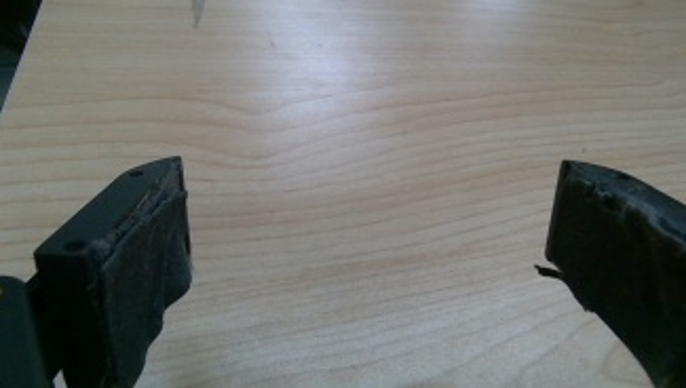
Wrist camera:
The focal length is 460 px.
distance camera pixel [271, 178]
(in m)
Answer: Along the camera's viewing axis, pixel [271, 178] is 0.158 m out.
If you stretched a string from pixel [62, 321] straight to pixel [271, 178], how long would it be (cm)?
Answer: Going straight from pixel [62, 321] to pixel [271, 178] covers 9.8 cm.
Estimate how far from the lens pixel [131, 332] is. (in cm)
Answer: The camera sees pixel [131, 332] at a depth of 7.3 cm.
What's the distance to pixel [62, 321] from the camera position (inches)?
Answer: Measured from the camera, pixel [62, 321] is 2.5 in away.
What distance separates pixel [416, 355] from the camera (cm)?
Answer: From the viewpoint of this photo, pixel [416, 355] is 12.5 cm away.
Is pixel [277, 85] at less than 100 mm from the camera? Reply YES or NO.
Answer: NO
